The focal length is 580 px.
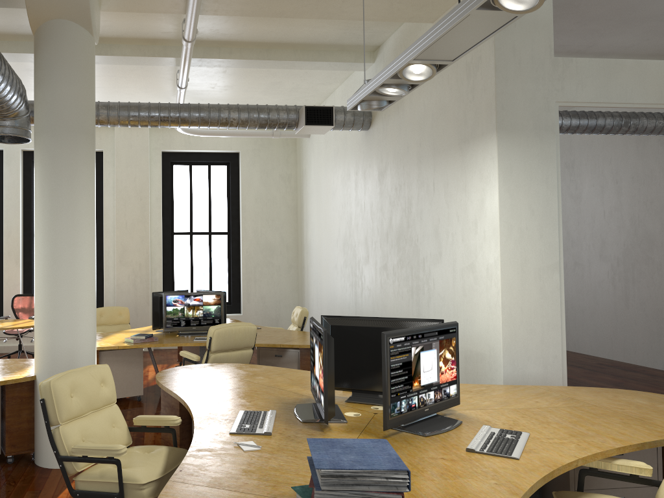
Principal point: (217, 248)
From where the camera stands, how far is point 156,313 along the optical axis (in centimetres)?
773

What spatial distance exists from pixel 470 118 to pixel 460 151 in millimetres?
324

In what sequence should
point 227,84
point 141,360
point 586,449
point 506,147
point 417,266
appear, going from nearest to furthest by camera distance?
point 586,449 → point 506,147 → point 417,266 → point 141,360 → point 227,84

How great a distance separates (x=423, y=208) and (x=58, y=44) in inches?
159

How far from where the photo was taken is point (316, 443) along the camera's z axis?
2.19 meters

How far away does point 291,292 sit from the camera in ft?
38.4

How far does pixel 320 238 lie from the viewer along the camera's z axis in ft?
33.3

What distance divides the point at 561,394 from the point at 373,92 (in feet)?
8.15

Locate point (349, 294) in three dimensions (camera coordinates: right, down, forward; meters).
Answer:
(1.98, 0.68, 8.64)

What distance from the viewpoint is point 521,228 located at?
488cm

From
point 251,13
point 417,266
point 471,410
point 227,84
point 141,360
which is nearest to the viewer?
point 471,410

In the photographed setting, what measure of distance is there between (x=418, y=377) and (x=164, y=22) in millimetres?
5063

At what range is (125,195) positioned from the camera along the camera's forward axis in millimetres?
11163

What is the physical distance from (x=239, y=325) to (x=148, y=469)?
3.08 meters

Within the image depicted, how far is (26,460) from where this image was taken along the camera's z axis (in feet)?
16.1

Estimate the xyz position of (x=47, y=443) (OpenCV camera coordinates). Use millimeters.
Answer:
(-1390, 1593, 4716)

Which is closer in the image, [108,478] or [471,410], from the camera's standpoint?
[108,478]

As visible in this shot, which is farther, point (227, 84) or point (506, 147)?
point (227, 84)

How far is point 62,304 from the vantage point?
4.73 meters

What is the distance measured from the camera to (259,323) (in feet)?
38.1

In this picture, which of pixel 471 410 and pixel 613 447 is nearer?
pixel 613 447

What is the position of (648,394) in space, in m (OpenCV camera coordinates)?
(2.93, 0.99, 3.91)

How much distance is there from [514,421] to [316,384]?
113 cm
